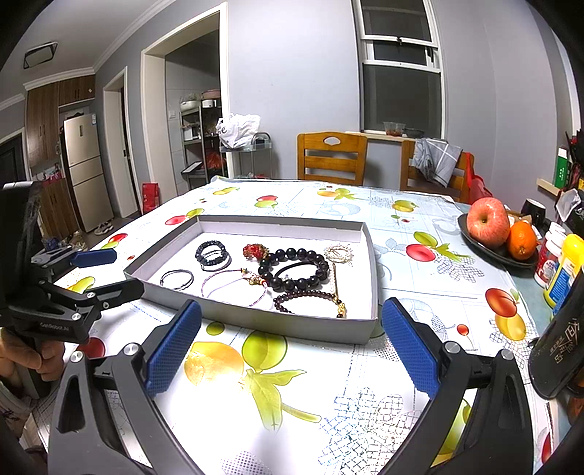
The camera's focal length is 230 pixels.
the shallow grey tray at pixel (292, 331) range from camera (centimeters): 18.8
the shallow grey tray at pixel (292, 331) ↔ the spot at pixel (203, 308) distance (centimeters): 9.1
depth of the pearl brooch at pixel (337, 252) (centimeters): 31.8
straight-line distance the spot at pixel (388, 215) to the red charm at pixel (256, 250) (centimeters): 29.5
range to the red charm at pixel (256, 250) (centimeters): 31.6
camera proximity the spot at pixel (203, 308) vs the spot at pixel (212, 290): spot at pixel (203, 308)
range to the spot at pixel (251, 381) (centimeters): 15.5
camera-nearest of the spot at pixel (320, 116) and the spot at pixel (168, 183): spot at pixel (320, 116)
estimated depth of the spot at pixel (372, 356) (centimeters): 17.0
